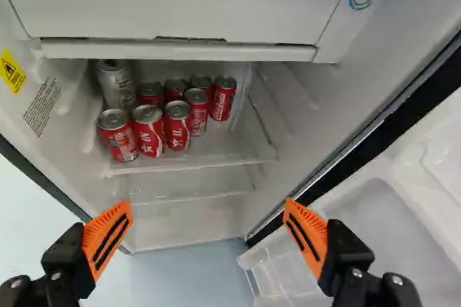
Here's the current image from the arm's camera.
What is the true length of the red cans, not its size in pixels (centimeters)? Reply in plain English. Probably 10.9 centimetres.
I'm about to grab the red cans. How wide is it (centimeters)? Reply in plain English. Around 5.1 centimetres, I'd say.
